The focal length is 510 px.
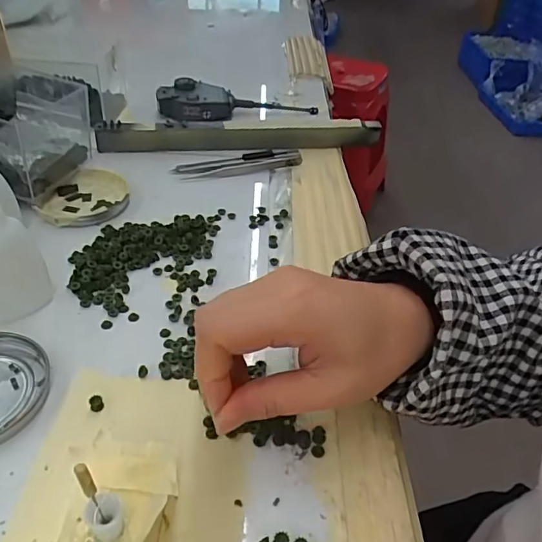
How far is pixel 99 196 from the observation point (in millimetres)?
453

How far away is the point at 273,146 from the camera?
54.1 cm

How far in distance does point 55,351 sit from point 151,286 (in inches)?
3.24

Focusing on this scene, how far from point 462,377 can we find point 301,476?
104 mm

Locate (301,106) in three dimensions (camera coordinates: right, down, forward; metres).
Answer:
(0.038, -0.206, 0.633)

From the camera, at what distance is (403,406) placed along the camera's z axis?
25.7cm

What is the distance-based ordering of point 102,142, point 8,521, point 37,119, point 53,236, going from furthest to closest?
point 102,142
point 37,119
point 53,236
point 8,521

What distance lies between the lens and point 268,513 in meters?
0.248

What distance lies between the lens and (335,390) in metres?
0.239

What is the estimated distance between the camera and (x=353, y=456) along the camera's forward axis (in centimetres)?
27.3

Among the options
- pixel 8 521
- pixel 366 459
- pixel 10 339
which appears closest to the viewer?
pixel 8 521

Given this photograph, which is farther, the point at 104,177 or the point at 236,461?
the point at 104,177

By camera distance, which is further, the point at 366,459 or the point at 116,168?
the point at 116,168

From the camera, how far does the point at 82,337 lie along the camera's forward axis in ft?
1.066

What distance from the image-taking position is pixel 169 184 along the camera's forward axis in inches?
18.89

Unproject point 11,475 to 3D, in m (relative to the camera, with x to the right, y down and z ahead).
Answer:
(-0.131, 0.103, 0.255)

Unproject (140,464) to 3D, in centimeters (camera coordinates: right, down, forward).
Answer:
(-5.9, 8.7, 22.8)

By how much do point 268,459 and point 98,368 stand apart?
118mm

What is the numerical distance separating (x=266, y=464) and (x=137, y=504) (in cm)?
7.6

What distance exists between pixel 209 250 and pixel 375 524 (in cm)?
23.3

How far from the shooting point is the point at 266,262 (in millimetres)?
402
